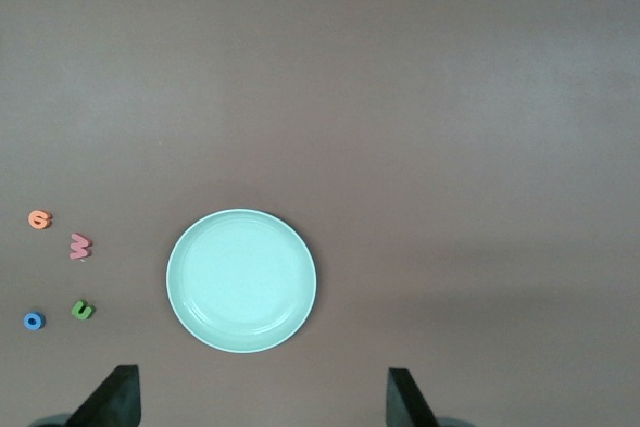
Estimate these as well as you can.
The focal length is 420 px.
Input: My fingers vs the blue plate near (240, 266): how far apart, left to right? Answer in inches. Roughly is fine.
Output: left: 2 inches
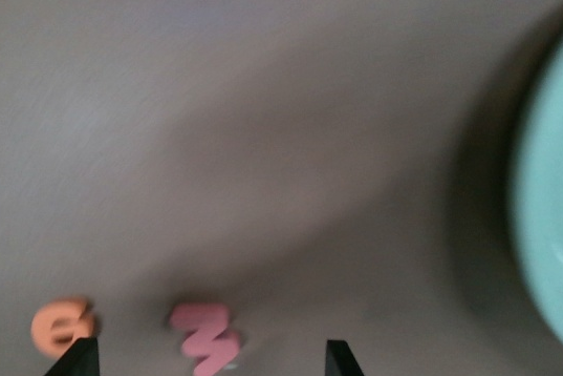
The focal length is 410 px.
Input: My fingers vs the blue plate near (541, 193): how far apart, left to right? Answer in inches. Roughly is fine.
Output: right: 5 inches
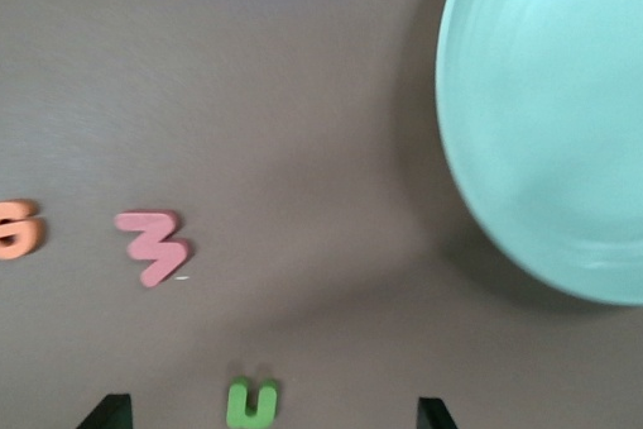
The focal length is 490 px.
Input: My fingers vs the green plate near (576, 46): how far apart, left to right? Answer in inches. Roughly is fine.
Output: right: 5 inches
